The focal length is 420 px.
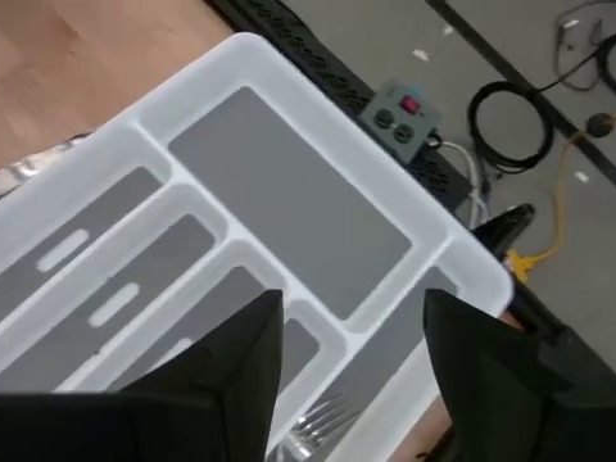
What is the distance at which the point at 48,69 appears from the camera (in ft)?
1.16

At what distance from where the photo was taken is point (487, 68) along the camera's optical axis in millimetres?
1573

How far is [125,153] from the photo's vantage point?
32.3 centimetres

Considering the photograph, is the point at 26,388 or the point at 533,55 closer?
the point at 26,388

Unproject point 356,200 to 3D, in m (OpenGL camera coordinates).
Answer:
(0.042, 0.026, -0.359)

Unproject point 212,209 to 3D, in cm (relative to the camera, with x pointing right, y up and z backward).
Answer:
(-7.0, 1.5, -30.7)

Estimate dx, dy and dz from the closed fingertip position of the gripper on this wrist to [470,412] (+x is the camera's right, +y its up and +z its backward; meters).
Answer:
(0.020, -0.016, 0.029)

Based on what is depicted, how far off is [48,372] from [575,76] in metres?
1.97

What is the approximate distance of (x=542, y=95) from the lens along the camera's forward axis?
5.203ft

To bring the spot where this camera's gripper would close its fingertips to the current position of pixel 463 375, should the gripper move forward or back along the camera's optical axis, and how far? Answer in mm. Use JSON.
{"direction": "back", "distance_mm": 26}

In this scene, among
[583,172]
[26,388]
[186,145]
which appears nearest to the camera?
[26,388]

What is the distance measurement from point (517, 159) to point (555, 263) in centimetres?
37.7

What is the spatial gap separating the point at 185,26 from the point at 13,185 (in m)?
0.20

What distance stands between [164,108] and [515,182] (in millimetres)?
1408

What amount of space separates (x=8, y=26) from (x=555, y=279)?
1530 mm

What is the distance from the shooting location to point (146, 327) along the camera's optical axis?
0.30m

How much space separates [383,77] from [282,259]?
1306 millimetres

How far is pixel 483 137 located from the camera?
142.1 centimetres

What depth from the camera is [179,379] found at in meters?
0.06

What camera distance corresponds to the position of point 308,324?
308 millimetres

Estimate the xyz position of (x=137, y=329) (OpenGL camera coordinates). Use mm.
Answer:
(-123, -71, -301)

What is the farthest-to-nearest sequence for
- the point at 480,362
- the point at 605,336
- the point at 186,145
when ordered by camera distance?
1. the point at 605,336
2. the point at 186,145
3. the point at 480,362

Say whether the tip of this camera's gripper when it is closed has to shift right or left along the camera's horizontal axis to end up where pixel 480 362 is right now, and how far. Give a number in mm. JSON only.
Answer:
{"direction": "right", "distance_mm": 21}

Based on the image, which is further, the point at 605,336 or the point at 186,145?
the point at 605,336

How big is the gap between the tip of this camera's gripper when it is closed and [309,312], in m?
0.20

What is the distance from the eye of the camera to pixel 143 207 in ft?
0.98

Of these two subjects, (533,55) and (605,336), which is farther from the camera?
(533,55)
